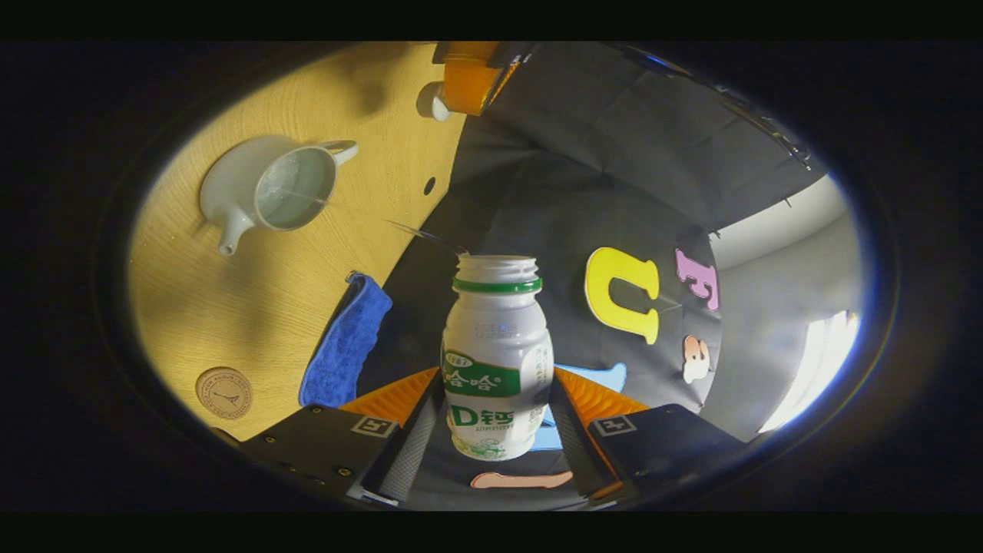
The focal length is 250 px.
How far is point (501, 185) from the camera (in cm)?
60.8
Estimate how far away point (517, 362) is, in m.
0.111
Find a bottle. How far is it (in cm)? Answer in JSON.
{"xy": [496, 348], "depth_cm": 11.0}
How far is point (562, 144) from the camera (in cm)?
57.6
